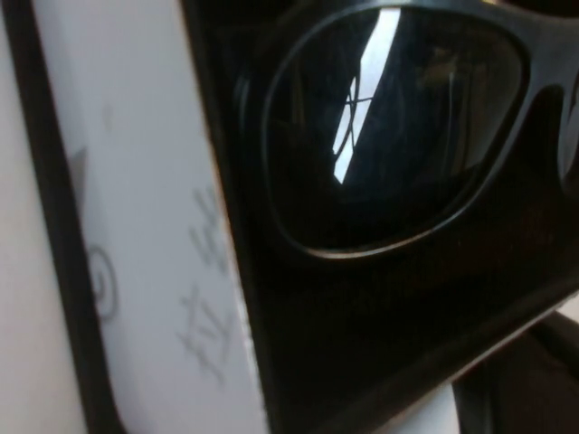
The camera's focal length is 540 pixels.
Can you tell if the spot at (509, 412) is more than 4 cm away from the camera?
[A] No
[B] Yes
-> B
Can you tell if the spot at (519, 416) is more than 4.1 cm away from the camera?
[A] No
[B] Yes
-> B
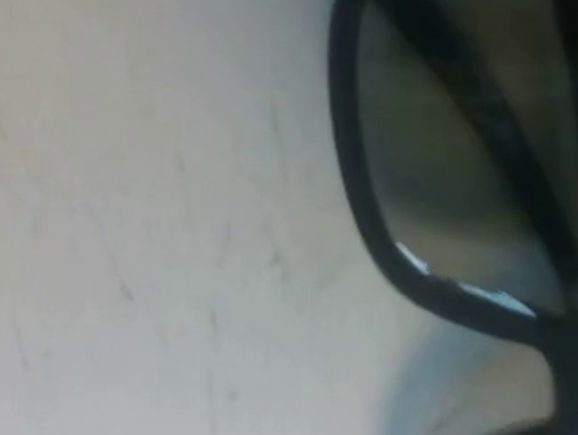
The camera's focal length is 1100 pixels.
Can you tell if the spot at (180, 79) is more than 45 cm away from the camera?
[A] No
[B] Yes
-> A
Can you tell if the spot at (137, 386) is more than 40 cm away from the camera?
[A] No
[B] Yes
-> A
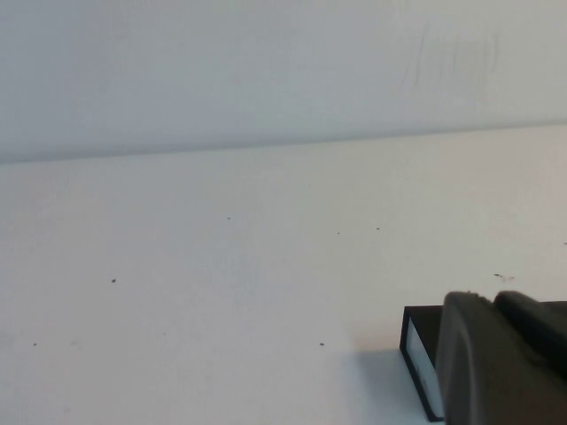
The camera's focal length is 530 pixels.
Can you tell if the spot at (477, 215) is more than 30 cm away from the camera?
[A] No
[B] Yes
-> B
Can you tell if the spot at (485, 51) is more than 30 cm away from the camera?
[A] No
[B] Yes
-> B
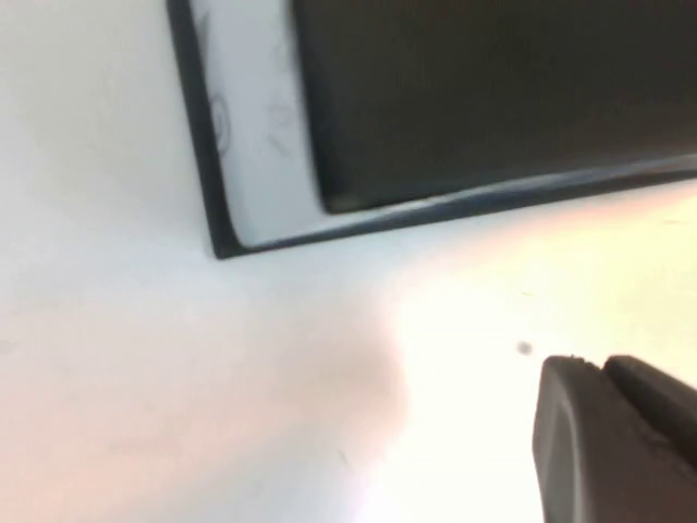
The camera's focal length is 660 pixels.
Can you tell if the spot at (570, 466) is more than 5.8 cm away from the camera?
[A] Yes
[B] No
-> A
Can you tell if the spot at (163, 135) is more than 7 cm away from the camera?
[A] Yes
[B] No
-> A
